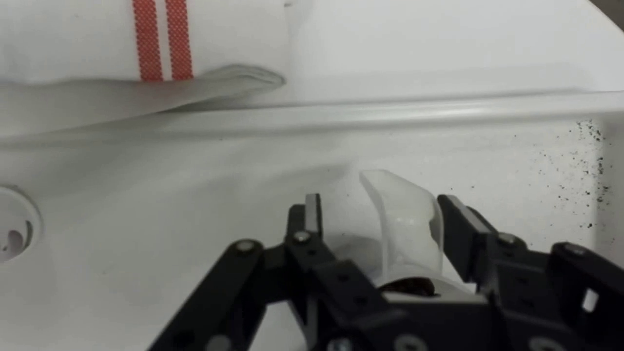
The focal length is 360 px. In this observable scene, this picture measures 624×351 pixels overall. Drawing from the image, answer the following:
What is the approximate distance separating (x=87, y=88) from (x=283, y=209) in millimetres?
128

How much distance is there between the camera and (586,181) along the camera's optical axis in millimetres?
260

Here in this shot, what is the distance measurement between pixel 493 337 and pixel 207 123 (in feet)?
0.608

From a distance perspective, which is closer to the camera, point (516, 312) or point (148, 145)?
point (516, 312)

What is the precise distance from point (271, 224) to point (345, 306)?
15.5 cm

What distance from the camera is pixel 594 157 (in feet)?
0.852

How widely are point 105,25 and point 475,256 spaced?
7.49 inches

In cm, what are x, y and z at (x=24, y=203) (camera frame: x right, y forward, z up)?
(-17.4, 21.6, -1.7)

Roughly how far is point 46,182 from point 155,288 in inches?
3.68

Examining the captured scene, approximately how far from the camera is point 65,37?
164 mm

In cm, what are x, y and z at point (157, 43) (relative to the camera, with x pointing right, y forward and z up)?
(-7.7, 17.7, 6.5)

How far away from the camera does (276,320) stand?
0.242 meters

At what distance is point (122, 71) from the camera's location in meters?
0.172

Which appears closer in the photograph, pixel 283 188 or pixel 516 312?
pixel 516 312

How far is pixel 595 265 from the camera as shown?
0.358ft

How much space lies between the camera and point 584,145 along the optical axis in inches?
10.19

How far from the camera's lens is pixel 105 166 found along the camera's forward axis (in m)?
0.224

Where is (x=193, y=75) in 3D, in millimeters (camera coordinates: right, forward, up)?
(-61, 183, 51)

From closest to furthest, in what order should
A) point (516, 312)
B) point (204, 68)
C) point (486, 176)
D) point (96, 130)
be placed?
1. point (516, 312)
2. point (204, 68)
3. point (96, 130)
4. point (486, 176)

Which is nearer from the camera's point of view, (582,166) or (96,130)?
(96,130)

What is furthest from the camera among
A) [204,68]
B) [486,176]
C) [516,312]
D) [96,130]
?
[486,176]

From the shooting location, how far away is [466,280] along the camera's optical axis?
0.137m

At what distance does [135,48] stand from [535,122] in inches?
10.14
